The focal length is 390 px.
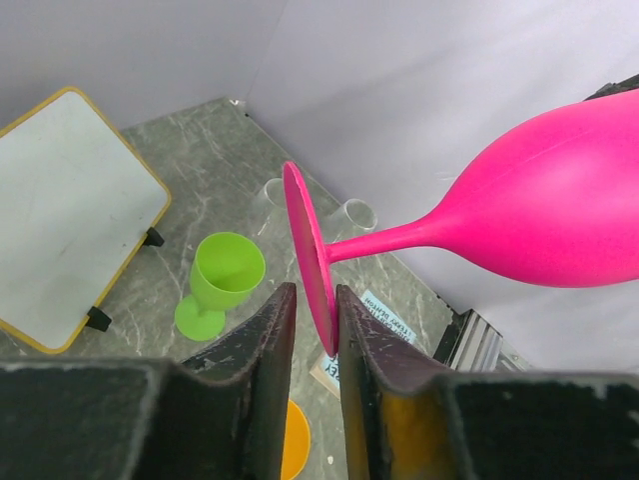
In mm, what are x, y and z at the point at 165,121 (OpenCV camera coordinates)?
(-298, -236, 757)

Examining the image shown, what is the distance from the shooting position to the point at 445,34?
629 millimetres

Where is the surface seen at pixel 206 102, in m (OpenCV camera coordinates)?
(-0.242, -0.301, 0.838)

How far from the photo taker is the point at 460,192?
15.9 centimetres

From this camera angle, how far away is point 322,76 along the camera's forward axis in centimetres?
78.6

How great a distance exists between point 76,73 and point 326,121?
0.46m

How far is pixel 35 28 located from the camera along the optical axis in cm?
45.0

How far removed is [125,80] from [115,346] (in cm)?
40.8

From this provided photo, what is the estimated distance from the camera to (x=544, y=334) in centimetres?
80.6

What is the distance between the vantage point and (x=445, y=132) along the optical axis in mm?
706

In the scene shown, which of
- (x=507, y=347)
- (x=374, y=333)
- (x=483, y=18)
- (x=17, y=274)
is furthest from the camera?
(x=507, y=347)

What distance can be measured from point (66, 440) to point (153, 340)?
55.3 cm

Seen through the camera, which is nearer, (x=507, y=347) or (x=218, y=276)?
(x=218, y=276)

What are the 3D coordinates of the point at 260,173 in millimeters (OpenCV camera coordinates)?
(-119, -141, 801)

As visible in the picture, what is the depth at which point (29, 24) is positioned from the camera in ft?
1.45

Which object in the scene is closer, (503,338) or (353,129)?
(353,129)

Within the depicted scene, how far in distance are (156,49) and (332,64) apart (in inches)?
12.78

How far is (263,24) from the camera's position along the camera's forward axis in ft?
2.47

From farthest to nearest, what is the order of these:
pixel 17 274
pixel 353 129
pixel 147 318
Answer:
pixel 353 129 > pixel 147 318 > pixel 17 274

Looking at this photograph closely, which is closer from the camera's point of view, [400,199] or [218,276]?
[218,276]

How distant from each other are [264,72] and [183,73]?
0.21 m

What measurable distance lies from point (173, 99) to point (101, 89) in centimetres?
16.6

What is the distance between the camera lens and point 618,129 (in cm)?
13.5
